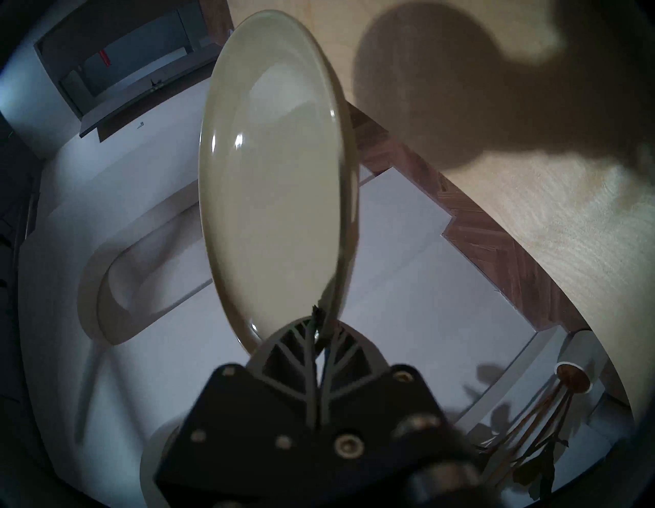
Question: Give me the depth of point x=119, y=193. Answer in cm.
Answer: 173

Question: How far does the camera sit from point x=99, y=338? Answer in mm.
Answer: 1296

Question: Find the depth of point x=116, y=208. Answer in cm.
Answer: 166

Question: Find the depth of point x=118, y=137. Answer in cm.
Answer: 244

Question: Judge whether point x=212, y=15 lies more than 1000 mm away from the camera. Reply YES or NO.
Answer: YES

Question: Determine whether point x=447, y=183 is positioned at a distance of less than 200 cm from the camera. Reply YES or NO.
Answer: YES

